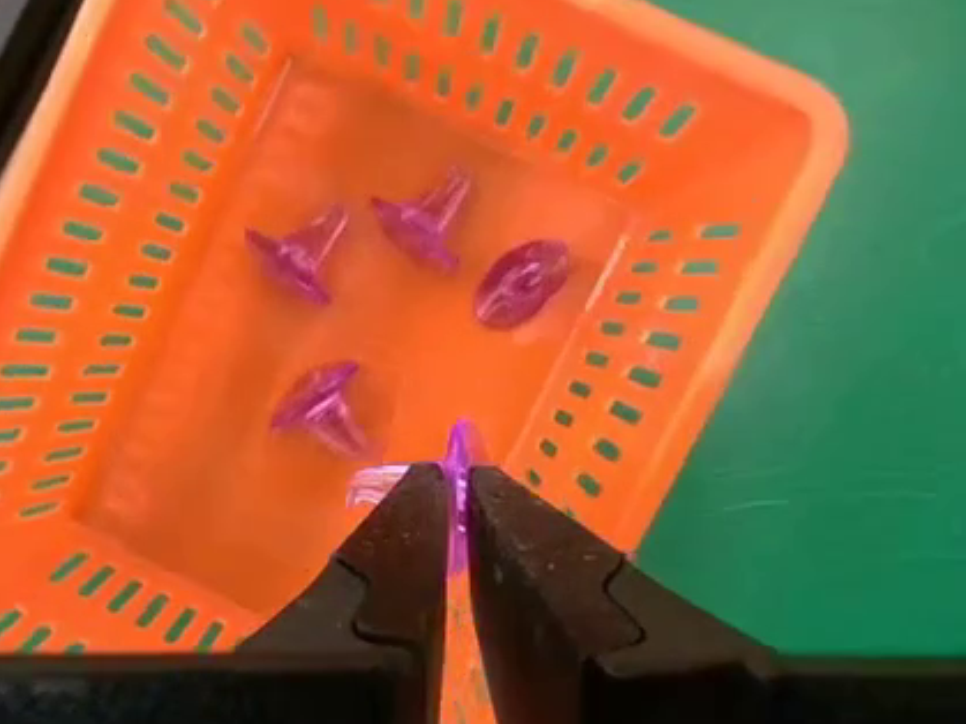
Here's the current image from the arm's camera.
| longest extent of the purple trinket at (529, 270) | 0.024 m |
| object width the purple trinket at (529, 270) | 0.014 m |
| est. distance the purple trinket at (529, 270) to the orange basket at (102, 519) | 0.114 m |
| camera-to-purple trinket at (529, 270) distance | 0.162 m |
